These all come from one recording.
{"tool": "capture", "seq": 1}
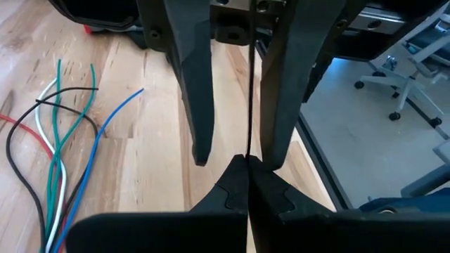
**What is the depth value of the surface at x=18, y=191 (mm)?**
168

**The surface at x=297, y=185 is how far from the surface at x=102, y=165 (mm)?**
181

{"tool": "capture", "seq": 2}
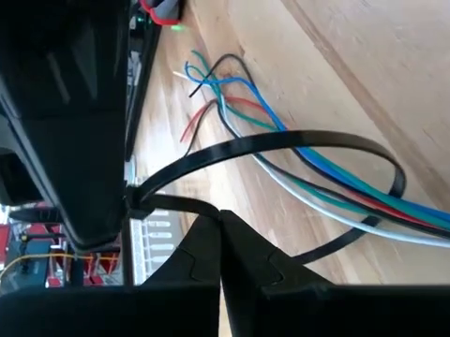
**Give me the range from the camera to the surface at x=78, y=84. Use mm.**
88

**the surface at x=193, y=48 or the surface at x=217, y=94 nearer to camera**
surface at x=217, y=94

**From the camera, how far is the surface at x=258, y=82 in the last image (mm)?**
184

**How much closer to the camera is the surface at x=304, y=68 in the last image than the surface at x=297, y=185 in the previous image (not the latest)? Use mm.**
77

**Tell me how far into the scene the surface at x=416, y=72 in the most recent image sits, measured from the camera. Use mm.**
101

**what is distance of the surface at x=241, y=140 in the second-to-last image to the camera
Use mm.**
251

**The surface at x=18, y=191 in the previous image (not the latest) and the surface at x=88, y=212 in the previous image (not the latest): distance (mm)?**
54

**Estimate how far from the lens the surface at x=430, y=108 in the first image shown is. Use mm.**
1755

